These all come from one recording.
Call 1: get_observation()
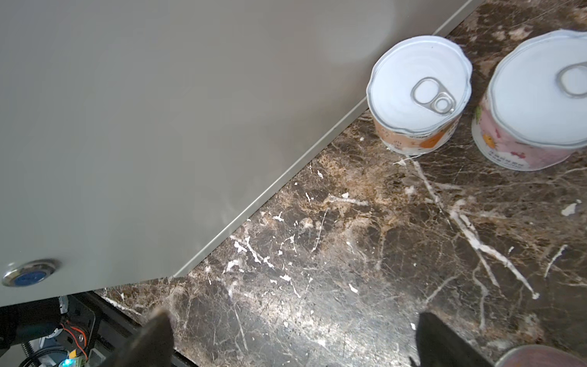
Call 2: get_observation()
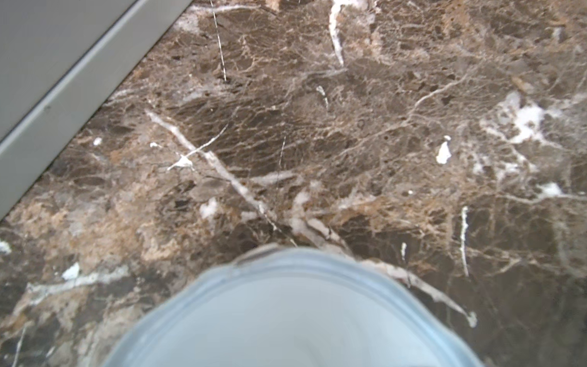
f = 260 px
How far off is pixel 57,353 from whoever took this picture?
0.102 m

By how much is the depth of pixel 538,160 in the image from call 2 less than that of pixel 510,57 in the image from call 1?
0.054 m

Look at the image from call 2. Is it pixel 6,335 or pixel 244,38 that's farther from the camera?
Pixel 244,38

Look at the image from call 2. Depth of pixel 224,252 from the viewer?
0.112 m

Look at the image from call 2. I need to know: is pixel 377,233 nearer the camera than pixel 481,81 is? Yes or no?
Yes

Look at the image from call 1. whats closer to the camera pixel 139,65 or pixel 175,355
Pixel 139,65

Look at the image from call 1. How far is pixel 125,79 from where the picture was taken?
0.116 m

